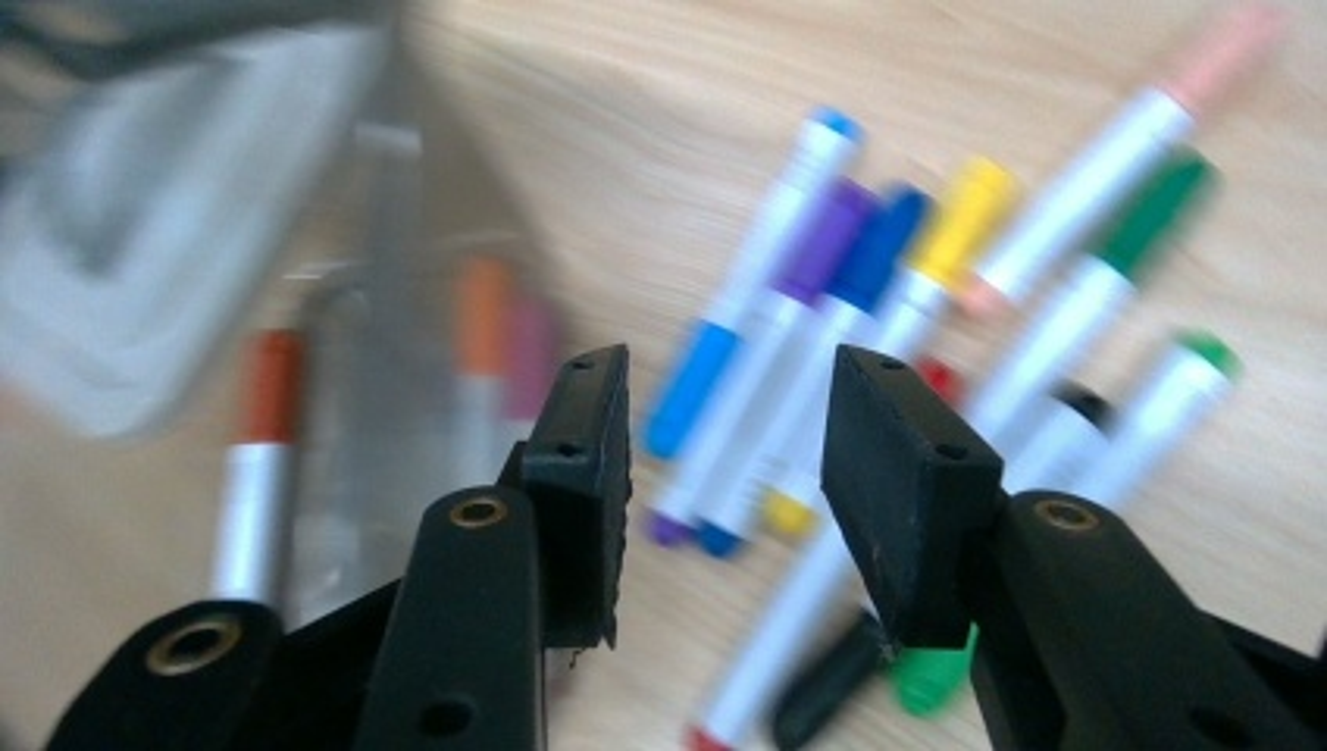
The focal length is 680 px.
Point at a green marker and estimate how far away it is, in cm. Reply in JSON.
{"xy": [1147, 211], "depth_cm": 20.0}
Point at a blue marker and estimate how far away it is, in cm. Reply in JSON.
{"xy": [737, 330], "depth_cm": 22.4}
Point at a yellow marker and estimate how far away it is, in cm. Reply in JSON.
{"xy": [952, 211], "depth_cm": 21.5}
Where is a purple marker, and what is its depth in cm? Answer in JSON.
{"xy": [821, 255], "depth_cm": 22.2}
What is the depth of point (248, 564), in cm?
24.6
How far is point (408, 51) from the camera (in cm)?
31.6
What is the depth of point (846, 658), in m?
0.188
